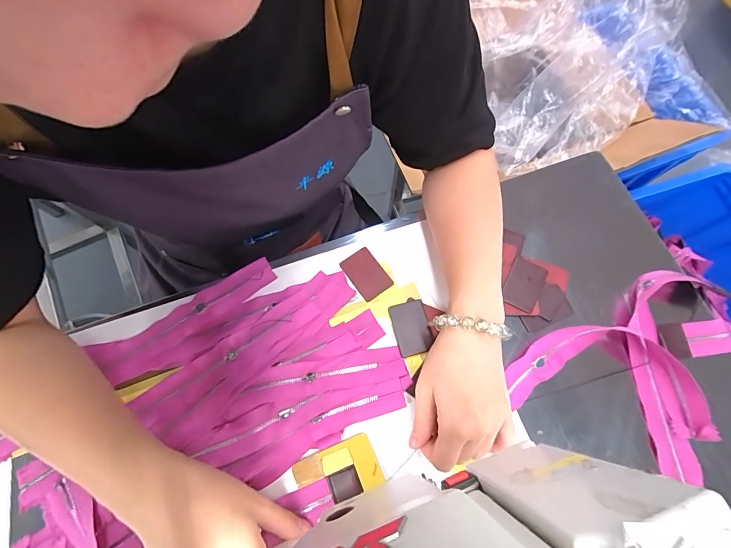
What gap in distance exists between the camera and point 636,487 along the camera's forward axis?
122mm

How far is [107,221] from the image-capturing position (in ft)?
3.443

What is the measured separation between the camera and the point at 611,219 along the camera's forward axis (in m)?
0.405

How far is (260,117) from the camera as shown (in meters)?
0.255

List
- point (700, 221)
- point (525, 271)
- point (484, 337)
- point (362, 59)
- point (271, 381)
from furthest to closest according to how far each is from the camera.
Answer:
point (700, 221) > point (525, 271) > point (271, 381) > point (484, 337) > point (362, 59)

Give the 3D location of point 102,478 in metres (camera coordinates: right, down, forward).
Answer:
(-0.183, 0.142, 0.255)

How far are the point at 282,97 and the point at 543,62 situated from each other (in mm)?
611

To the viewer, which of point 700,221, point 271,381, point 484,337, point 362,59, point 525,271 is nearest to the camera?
point 362,59

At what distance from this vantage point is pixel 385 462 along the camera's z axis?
0.325 m

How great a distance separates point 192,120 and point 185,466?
0.241 m

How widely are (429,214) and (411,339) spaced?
129 mm

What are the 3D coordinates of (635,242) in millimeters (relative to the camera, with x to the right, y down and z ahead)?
(289, -33, 393)

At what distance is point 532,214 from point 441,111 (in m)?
0.174

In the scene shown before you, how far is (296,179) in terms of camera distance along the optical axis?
303mm

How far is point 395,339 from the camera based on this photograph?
1.184 feet

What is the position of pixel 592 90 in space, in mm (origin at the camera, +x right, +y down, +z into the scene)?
(356, -287, 576)

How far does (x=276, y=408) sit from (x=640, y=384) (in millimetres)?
345

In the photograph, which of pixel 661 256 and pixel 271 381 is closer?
pixel 271 381

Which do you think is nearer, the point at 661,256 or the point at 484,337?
the point at 484,337

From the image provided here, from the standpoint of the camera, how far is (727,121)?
0.651m

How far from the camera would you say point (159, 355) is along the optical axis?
0.354 meters

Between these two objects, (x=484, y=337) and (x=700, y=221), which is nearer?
(x=484, y=337)

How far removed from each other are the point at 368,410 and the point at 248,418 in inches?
4.23
